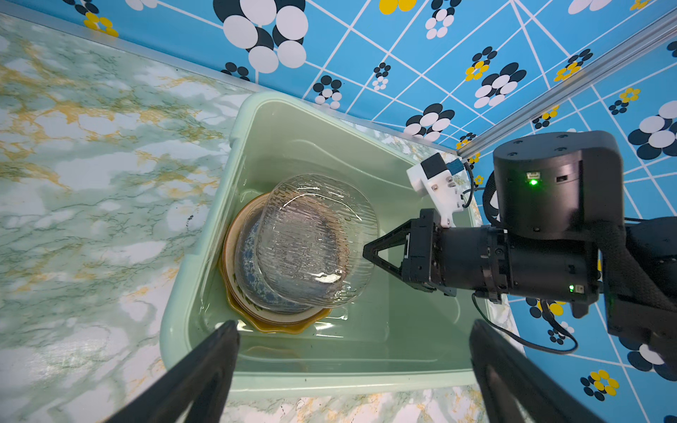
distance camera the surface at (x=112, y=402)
24.4 centimetres
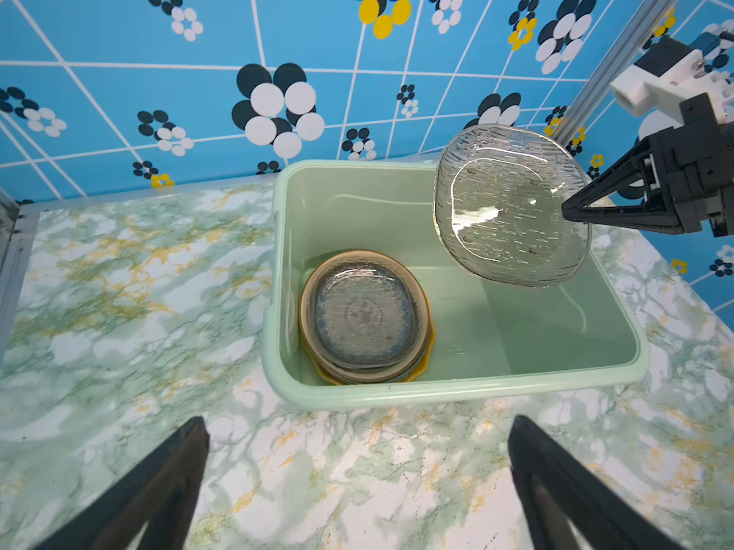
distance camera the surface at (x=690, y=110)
21.2 centimetres
